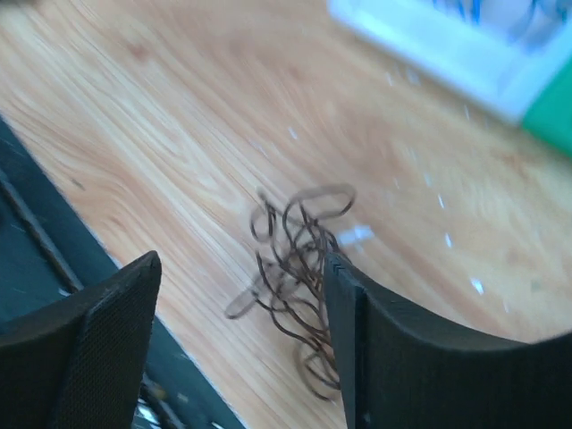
Prompt: distance from the spot at pixel [549, 66] to the spot at pixel [38, 400]? [millimeters] Roughly is fine.
Response: 211 mm

Prompt: Find which of the spot at pixel [230, 233] and the spot at pixel [549, 66] lies farther from the camera.
Response: The spot at pixel [230, 233]

Prompt: Looking at this photo, what's the depth of the spot at pixel [121, 410]? [millimeters] Roughly is fine.
Response: 103 mm

Prompt: Compute the depth of the spot at pixel [346, 131] in camera coordinates. [millimeters] Roughly is fine.
Response: 234 mm

Prompt: For this photo, is the spot at pixel [332, 48] or the spot at pixel [38, 400] closer to the camera?
Response: The spot at pixel [38, 400]

Prompt: If I drew a straight line from the spot at pixel [230, 233] to the spot at pixel [332, 48], how long would it be? [millimeters] Roughly is fine.
Response: 137 mm

Prompt: Find out if the spot at pixel [447, 408] is farther than 110 mm from the camera
(yes/no)
Response: No

